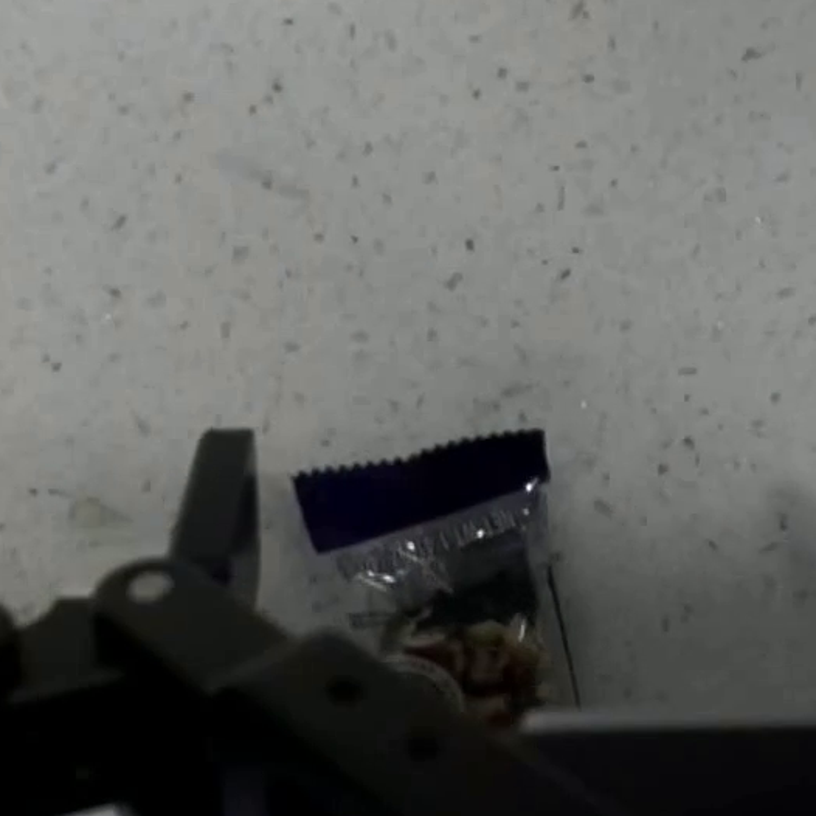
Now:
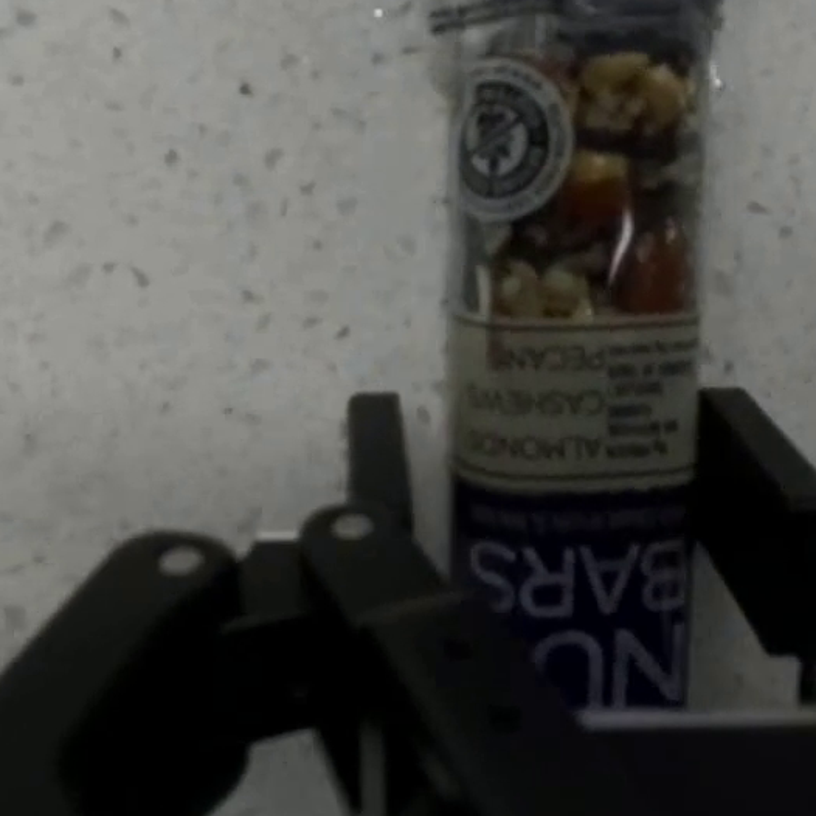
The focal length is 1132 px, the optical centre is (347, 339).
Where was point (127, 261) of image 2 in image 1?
hidden
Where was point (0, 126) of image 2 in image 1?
hidden
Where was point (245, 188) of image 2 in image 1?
hidden
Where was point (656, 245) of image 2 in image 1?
hidden
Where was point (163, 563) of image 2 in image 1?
on the gripper
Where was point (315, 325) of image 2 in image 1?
hidden
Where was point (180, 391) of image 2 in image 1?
out of view
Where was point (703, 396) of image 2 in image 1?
out of view
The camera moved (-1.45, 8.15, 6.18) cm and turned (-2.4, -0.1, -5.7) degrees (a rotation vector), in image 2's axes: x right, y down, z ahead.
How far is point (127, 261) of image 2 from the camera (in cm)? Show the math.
In image 1: hidden, so can't triangulate
Depth by eye ≈ 16.5 cm
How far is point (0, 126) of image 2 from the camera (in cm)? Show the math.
In image 1: hidden, so can't triangulate
Depth by eye ≈ 16.0 cm
